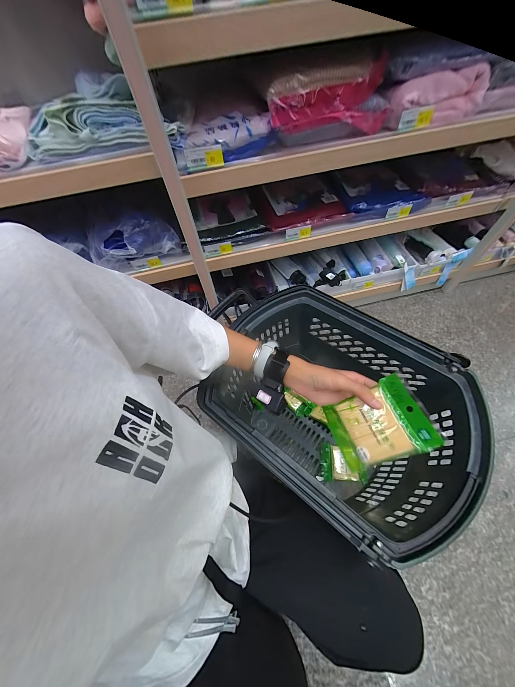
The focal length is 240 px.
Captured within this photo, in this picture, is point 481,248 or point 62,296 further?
point 481,248

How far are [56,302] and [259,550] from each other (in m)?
0.453

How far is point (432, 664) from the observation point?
502 millimetres

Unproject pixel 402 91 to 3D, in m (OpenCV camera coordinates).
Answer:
(0.312, -0.543, 0.510)

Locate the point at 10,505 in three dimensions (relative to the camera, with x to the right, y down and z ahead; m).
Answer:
(-0.125, 0.082, 0.120)

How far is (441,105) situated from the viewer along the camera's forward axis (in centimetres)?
50.7

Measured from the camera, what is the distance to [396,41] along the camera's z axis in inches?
15.62

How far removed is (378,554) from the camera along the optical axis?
0.321 meters

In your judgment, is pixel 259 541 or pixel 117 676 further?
pixel 259 541

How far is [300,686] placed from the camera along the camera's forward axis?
1.503 ft

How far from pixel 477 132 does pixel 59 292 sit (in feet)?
2.693

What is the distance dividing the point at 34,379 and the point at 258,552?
0.426 m

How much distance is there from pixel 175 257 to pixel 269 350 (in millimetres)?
472

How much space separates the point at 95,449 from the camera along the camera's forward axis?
0.157m

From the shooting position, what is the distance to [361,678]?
50.6 centimetres

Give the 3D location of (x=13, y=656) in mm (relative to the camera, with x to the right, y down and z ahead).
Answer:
(-129, 166, 125)

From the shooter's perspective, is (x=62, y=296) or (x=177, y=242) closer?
(x=62, y=296)

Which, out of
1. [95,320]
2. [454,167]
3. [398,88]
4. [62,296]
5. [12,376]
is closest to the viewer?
[12,376]

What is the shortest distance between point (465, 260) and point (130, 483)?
116.9 centimetres

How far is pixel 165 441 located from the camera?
208 mm

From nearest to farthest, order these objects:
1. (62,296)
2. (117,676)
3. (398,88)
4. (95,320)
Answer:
1. (62,296)
2. (95,320)
3. (117,676)
4. (398,88)

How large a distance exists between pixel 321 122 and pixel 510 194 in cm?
66.0

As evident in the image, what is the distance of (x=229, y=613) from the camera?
1.245 feet
